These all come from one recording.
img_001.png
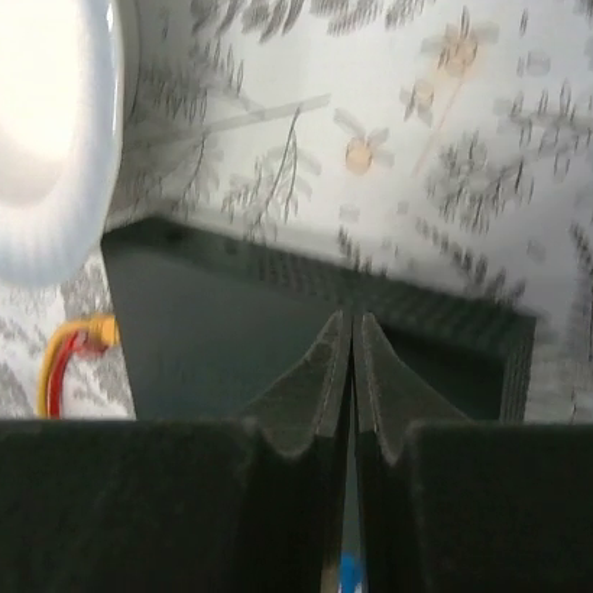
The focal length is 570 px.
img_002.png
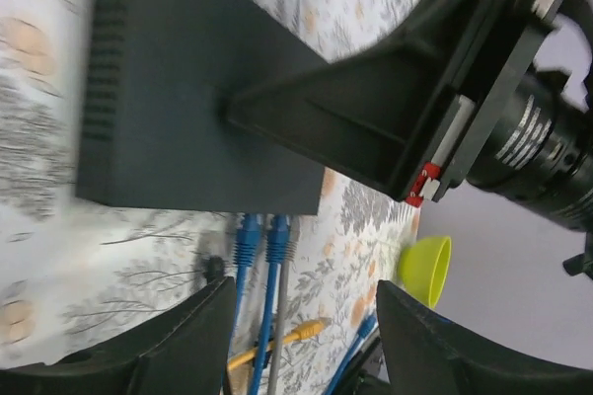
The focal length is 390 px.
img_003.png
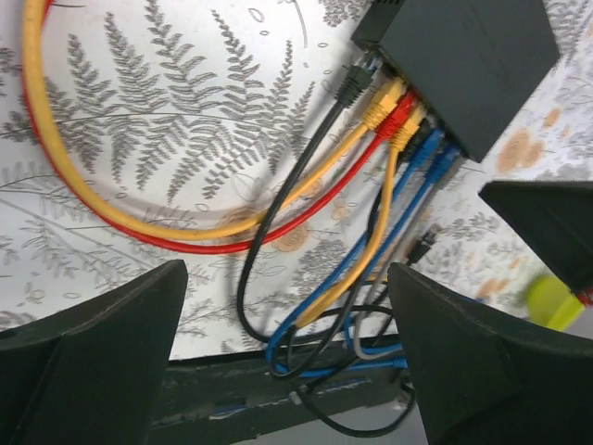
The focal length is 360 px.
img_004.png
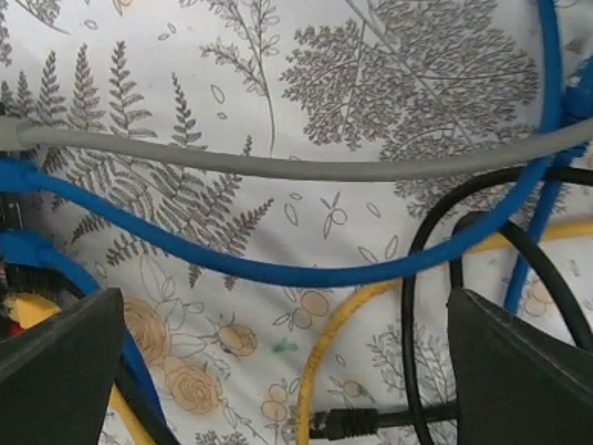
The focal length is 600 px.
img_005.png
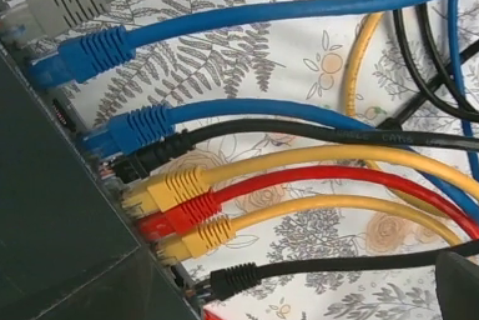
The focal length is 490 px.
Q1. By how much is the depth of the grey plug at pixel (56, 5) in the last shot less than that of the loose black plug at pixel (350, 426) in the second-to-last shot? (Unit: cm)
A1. 11.3 centimetres

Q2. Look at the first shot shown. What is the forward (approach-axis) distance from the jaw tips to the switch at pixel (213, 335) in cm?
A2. 2.2 centimetres

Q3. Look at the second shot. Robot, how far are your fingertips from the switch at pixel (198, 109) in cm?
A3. 8.6 centimetres

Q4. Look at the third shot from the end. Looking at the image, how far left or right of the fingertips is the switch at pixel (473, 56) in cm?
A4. right: 11.9 centimetres

